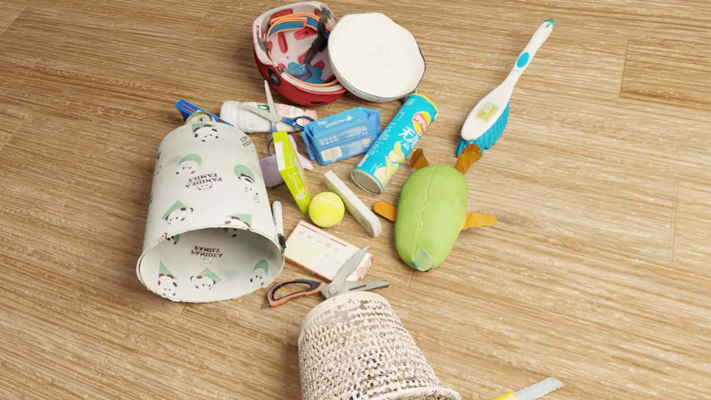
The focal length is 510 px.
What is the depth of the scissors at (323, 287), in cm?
86.0
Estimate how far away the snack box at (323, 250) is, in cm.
91.1
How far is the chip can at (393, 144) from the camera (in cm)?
98.7
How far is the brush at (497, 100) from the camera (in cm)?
98.9
